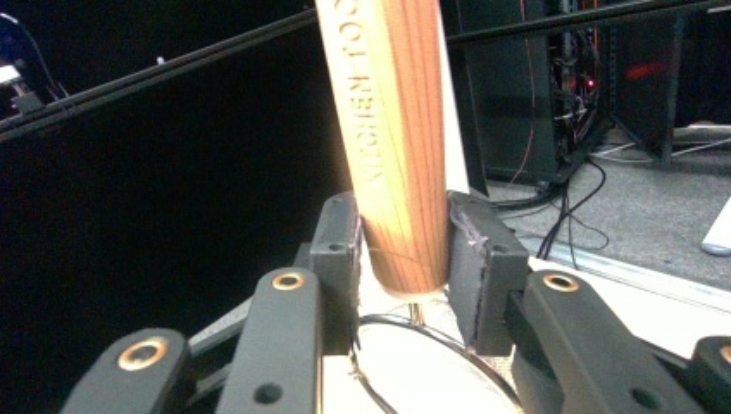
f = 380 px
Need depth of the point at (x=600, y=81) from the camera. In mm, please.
Roughly 1642 mm
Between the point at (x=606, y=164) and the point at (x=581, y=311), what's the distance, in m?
Roughly 1.830 m
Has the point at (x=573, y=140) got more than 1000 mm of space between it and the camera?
Yes
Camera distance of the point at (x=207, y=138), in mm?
Roughly 1056 mm
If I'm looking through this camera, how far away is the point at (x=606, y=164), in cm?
Roughly 158.8 cm
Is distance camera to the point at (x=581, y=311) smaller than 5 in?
Yes
